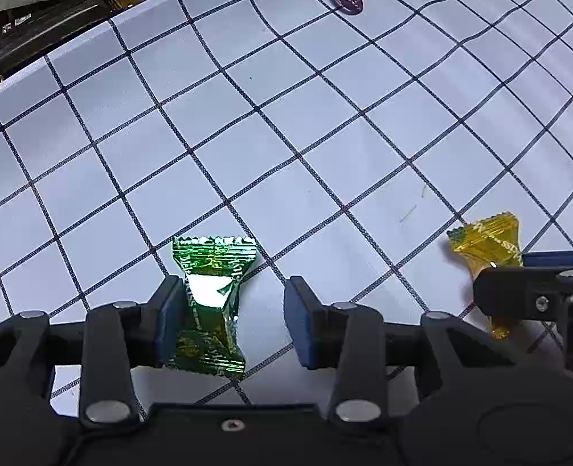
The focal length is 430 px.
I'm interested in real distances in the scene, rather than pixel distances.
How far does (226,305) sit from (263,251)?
35 mm

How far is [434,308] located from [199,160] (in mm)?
130

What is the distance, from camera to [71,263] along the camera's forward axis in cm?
18.6

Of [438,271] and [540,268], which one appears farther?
[438,271]

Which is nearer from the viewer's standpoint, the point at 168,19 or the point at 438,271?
the point at 438,271

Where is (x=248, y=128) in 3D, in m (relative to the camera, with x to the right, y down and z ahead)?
(-0.019, -0.052, 0.208)

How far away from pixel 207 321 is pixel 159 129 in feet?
0.360

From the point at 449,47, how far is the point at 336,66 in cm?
7.2

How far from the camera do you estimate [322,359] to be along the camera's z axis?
0.104 m

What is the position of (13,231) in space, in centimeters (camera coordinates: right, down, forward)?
(-14.2, 0.3, 18.9)

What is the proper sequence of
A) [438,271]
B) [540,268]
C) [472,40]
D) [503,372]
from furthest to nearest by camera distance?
[472,40], [438,271], [540,268], [503,372]

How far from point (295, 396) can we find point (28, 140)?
0.184 m

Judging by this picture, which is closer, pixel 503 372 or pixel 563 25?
pixel 503 372

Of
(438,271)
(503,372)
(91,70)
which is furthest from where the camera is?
(91,70)

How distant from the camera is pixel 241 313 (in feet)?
0.575

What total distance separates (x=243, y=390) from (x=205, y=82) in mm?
159

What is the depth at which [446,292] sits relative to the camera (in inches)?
6.85

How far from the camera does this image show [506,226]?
0.522 feet

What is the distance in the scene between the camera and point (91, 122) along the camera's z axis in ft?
0.669

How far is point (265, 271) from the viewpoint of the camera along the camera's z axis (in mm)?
182

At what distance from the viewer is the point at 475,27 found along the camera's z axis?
0.745 feet

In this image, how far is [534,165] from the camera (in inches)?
7.58

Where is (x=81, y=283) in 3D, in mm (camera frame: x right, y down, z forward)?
(-95, 26, 183)
